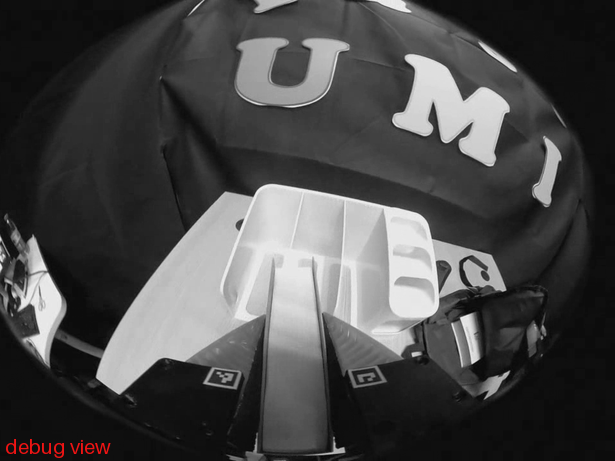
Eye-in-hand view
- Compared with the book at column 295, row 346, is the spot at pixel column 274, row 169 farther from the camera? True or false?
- True
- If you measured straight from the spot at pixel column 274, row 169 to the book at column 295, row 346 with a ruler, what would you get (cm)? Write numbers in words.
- Fifty-seven centimetres
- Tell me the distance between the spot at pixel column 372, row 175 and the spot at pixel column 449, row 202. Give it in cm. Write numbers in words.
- Twenty-eight centimetres
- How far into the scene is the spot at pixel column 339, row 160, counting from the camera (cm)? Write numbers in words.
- Fifty-three centimetres
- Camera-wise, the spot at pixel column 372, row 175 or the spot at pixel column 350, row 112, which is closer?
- The spot at pixel column 350, row 112
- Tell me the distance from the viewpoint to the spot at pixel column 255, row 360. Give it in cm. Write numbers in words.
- Eight centimetres
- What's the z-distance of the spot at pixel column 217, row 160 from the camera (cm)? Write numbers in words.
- Sixty centimetres
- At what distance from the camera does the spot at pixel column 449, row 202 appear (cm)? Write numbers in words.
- Fifty-two centimetres
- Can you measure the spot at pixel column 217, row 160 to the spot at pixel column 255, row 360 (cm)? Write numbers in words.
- Sixty-eight centimetres
